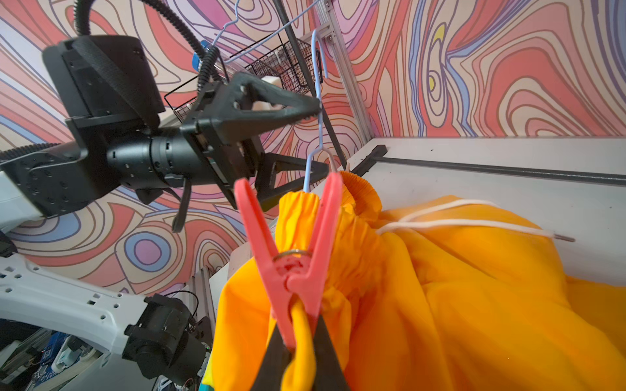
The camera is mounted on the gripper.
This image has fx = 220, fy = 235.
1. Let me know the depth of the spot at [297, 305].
73 millimetres
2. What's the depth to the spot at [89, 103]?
182 millimetres
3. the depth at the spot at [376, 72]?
699 millimetres
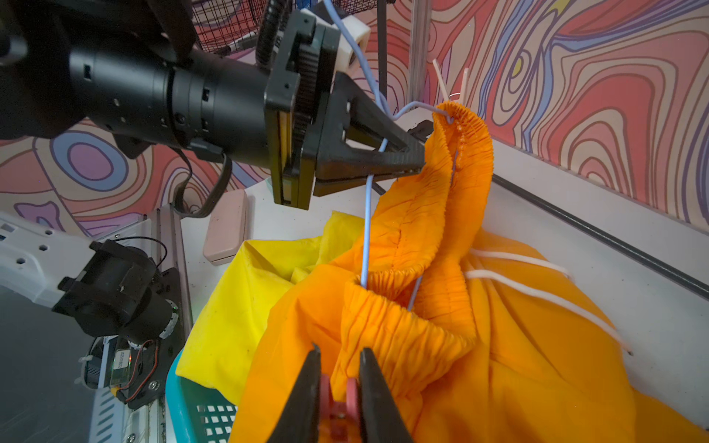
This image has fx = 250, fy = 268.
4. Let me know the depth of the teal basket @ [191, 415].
211 millimetres
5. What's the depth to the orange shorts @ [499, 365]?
159 millimetres
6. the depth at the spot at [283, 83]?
113 millimetres
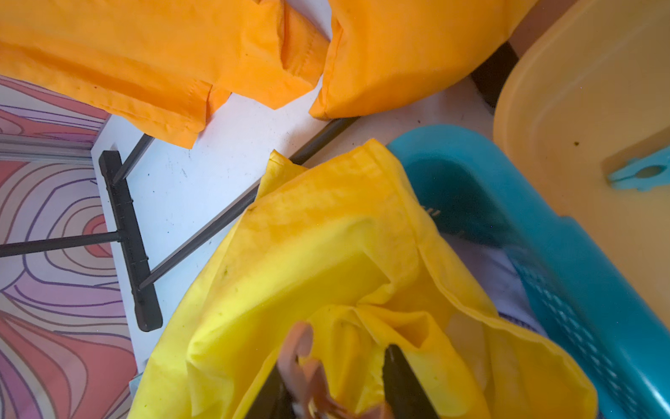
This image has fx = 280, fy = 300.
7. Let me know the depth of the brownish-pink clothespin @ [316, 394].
78 millimetres
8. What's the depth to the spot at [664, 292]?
152 millimetres
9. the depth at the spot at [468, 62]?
142 millimetres
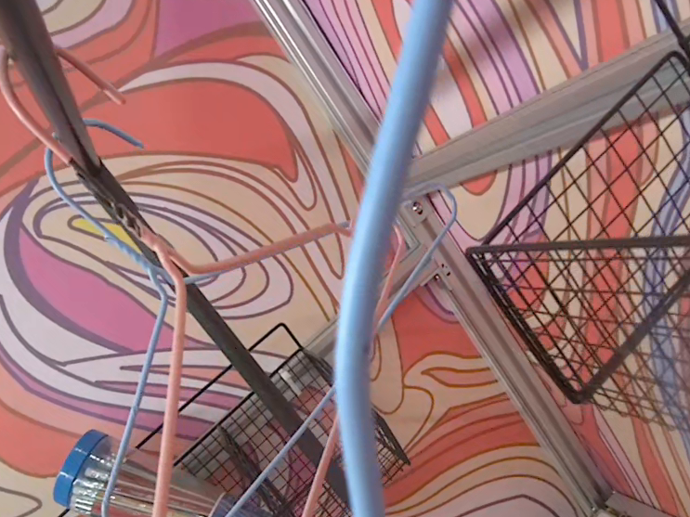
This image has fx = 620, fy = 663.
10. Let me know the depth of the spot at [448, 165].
566 millimetres
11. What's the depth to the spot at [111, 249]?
651 millimetres
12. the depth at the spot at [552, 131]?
430 millimetres
